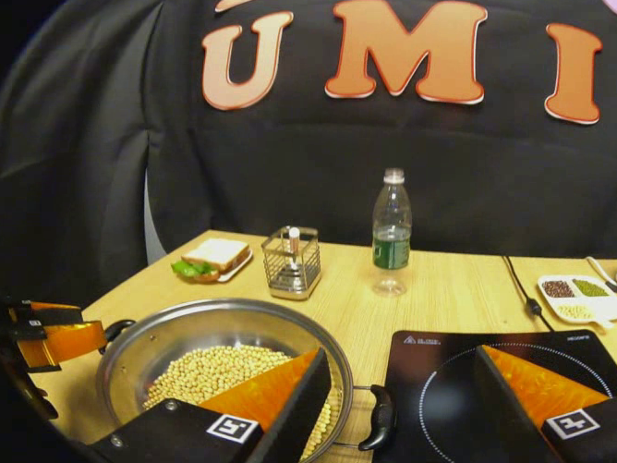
**Is it the case that the point at (256, 321) is closer to the camera than the point at (413, 296)? (yes/no)**
Yes.

**Locate the induction cooktop with one point.**
(452, 410)

**Between the point at (193, 268) and the point at (581, 315), which is nearer the lens?**
The point at (581, 315).

